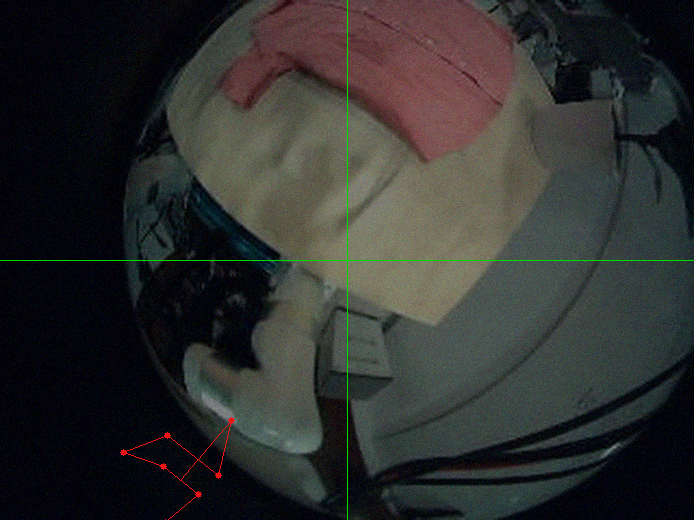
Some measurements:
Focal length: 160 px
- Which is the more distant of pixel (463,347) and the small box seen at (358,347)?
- That's the small box seen at (358,347).
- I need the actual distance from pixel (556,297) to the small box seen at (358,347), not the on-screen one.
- 115.4 centimetres or so.
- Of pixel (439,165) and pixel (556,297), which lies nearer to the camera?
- Pixel (439,165) is closer.
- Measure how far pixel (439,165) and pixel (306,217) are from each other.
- approx 24.5 centimetres
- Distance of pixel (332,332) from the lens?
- It's 90.8 centimetres away.
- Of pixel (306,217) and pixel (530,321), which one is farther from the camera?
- Pixel (530,321) is deeper.
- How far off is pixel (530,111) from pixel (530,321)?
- They're about 78.3 centimetres apart.
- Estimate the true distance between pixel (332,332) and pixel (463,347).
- 83.7 centimetres or so.
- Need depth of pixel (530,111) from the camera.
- Somewhere near 30.0 centimetres.
